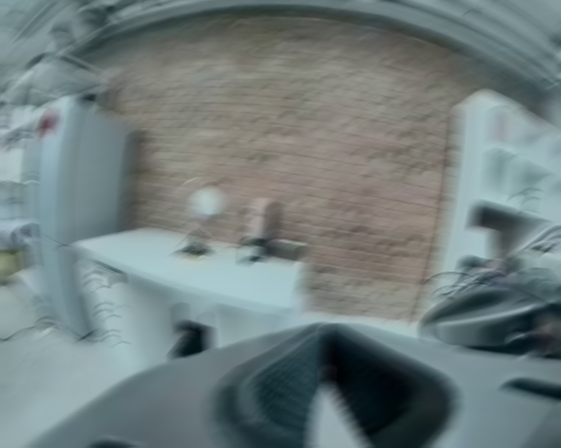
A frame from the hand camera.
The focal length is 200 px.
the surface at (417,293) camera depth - 1141 millimetres.
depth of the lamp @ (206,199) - 942 millimetres.
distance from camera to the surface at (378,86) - 1034 millimetres.
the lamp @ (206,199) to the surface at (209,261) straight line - 304 millimetres.
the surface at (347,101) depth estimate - 1087 millimetres.
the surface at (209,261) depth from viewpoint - 1005 millimetres.
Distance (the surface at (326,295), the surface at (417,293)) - 644 millimetres.
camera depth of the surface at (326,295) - 1262 millimetres.
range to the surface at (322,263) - 1241 millimetres.
